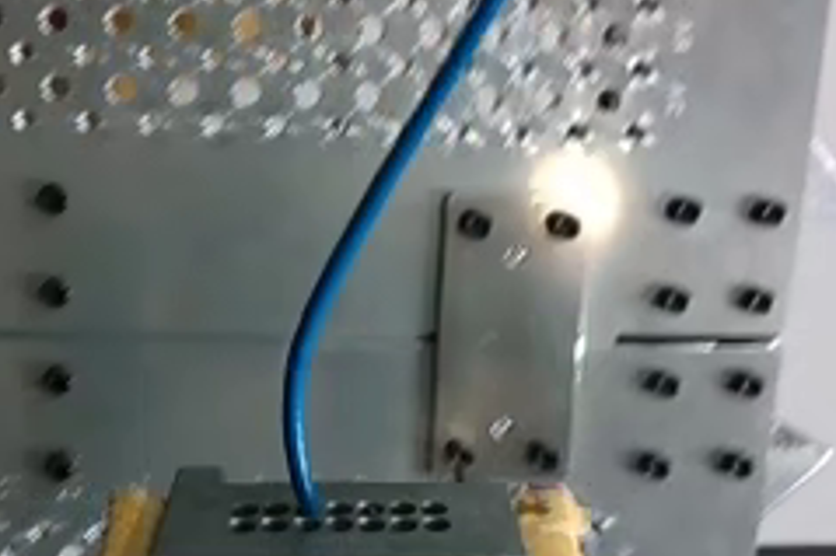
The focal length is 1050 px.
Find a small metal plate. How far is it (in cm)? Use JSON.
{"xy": [512, 246], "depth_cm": 36.3}
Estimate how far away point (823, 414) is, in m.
0.421
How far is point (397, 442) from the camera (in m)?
0.379
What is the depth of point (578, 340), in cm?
37.6
